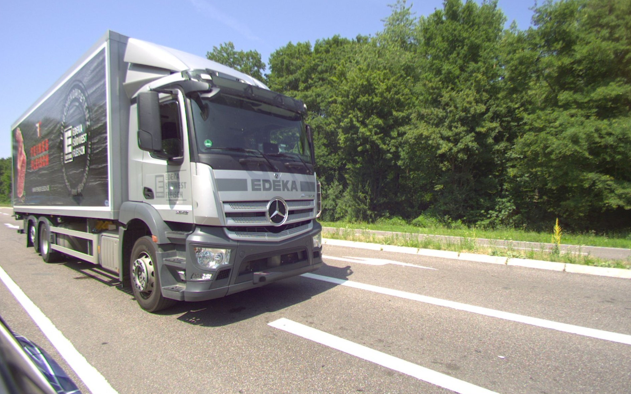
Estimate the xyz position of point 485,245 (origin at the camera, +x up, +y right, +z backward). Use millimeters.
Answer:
(-1177, 4234, -8401)

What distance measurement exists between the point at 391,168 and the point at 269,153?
75.2 ft

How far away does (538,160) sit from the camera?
20811 mm

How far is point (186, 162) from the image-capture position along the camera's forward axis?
12.7 feet

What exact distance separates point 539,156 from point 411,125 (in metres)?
8.90

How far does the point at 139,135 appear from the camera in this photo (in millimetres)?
4468

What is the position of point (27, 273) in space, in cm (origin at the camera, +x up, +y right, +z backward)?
(-152, -592, -678)

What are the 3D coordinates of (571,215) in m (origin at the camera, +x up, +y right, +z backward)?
(-1.19, 16.40, -21.65)

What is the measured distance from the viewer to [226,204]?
4.00 metres

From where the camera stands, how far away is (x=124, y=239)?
5013 mm

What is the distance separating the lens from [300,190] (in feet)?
16.6

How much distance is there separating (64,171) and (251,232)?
15.2ft

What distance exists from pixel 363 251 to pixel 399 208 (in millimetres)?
19193

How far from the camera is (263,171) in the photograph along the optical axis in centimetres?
444

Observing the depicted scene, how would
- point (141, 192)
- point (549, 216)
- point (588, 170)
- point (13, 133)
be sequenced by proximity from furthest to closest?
point (549, 216) → point (588, 170) → point (13, 133) → point (141, 192)

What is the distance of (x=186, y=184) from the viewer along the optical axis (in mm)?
3885

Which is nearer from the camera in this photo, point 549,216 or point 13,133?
point 13,133

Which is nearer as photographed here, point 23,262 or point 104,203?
point 104,203

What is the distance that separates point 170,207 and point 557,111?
69.5ft

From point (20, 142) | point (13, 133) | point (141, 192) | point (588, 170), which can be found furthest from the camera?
point (588, 170)

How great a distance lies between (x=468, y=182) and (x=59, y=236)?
2409cm

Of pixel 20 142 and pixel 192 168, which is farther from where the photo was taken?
pixel 20 142

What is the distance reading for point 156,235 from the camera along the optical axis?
17.4 feet
